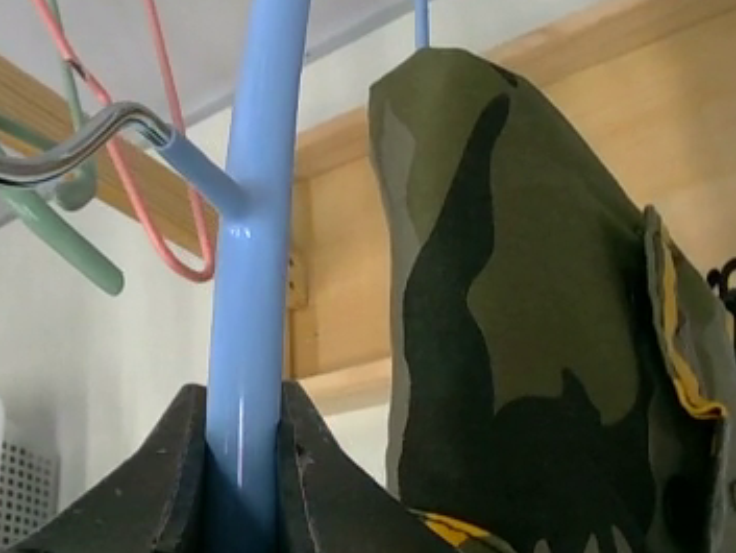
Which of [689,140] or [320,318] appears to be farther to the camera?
[320,318]

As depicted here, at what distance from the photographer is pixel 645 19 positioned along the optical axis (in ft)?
1.972

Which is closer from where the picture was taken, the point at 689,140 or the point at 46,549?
the point at 46,549

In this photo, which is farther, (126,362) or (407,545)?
(126,362)

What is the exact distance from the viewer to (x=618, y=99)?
24.34 inches

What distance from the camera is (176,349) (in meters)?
0.770

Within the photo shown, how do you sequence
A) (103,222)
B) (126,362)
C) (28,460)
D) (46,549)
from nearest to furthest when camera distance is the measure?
1. (46,549)
2. (28,460)
3. (126,362)
4. (103,222)

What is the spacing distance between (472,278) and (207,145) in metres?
0.683

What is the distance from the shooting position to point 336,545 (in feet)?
0.259

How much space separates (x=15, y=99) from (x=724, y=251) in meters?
0.448

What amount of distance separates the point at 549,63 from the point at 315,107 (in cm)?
24.2

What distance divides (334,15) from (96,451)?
486mm

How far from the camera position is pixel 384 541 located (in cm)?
8.1

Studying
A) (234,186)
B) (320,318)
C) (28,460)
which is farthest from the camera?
(28,460)

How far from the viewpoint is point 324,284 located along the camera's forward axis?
699 mm

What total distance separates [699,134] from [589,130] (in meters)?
0.075

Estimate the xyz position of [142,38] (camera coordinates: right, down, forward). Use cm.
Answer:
(-22.5, -23.8, 79.5)

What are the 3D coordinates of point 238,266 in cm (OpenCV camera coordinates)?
(-1.9, -0.2, 11.8)

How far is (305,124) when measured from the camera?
31.00 inches

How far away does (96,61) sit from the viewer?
815mm

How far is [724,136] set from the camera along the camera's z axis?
1.868 ft

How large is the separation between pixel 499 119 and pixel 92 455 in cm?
65.7

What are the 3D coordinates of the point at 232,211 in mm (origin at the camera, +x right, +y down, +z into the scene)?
(-20, -10, 121)
